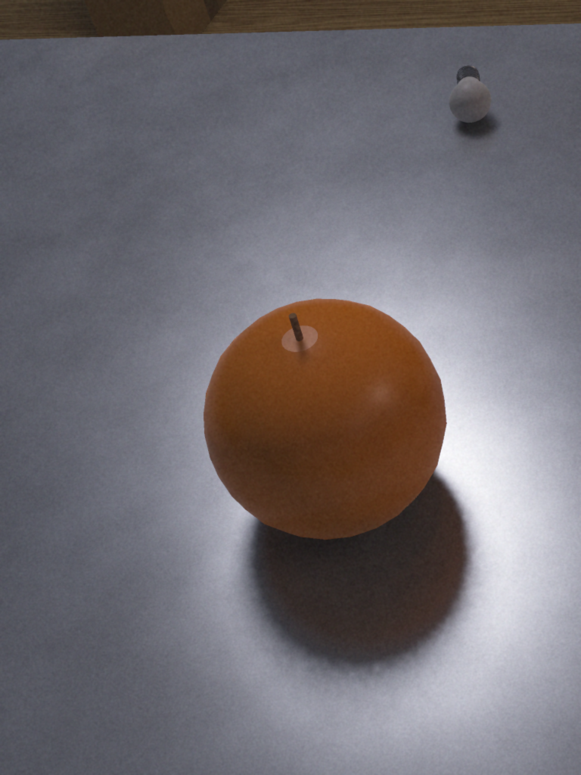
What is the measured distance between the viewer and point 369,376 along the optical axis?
337mm

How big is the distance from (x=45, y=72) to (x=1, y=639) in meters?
0.431

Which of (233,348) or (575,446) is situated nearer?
(233,348)

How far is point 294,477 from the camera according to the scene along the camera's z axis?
13.27 inches

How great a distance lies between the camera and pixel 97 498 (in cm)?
42.6

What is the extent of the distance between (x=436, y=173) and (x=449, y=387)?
5.68 inches

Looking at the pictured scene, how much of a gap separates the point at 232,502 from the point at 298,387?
3.47 inches

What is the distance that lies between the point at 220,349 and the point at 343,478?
14.9 centimetres

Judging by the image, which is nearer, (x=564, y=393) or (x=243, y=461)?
(x=243, y=461)

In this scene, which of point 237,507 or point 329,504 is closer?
point 329,504

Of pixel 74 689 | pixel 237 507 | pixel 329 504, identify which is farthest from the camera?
pixel 237 507

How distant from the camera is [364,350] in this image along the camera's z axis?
0.342 metres

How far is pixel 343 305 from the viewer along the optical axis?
361 millimetres

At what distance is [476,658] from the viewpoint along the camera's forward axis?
1.116 feet

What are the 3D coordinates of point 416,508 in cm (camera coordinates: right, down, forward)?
(4.5, 4.4, 38.6)

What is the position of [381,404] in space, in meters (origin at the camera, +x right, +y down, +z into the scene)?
(0.029, 0.005, 0.336)

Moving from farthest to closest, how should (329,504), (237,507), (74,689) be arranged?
(237,507) > (74,689) > (329,504)

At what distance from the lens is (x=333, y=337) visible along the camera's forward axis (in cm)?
34.5

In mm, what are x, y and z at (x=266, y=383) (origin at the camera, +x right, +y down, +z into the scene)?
(-8, -1, 340)

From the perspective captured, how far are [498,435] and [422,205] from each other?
5.91 inches

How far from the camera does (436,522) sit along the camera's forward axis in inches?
14.96

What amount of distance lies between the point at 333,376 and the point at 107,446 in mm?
144

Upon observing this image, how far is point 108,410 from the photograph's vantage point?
0.460m
